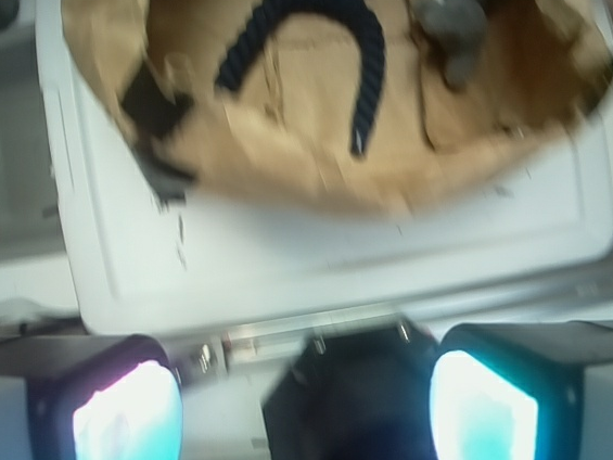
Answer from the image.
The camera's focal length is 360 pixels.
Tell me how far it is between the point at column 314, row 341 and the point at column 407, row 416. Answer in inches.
Somewhere around 3.1 in.
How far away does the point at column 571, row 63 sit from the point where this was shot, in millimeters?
Close to 156 mm.
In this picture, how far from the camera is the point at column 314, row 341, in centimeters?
About 24.5 cm from the camera.
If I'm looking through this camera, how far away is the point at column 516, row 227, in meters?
0.268 m.
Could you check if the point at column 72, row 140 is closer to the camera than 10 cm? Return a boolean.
False
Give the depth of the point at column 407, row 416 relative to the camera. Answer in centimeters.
It's roughly 18.6 cm from the lens.
